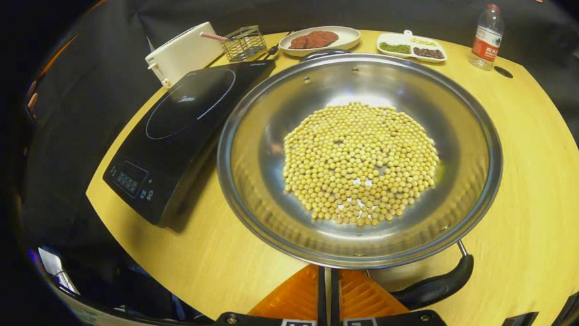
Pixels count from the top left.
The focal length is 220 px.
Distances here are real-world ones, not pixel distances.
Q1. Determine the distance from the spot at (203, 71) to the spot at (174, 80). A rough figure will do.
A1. 140 millimetres

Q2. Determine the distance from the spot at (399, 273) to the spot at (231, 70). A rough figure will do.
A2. 453 millimetres

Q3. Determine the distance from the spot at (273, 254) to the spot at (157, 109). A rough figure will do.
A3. 390 millimetres

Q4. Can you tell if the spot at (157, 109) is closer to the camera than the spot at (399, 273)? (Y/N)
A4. N

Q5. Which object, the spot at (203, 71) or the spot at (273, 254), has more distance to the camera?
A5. The spot at (203, 71)

